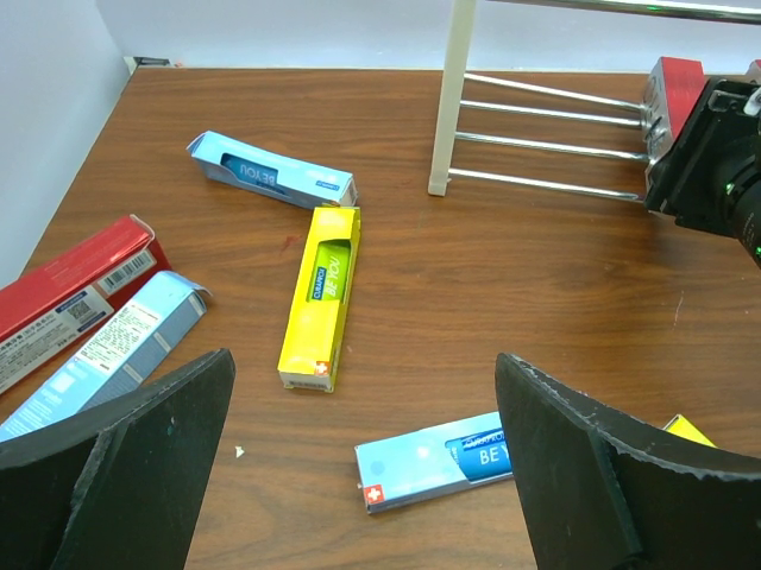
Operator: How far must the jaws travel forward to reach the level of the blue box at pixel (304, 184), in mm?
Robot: Approximately 272 millimetres.
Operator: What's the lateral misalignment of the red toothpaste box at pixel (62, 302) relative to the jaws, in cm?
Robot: My estimate is 23.4 centimetres to the left.
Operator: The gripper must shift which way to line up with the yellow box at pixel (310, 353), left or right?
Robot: Should be left.
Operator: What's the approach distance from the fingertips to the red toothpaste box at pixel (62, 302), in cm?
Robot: I'd say 14.2 centimetres.
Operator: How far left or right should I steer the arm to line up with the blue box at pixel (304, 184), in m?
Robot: 0.066 metres to the left.
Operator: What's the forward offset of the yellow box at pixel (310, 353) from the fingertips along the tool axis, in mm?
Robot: Estimated 106 millimetres.
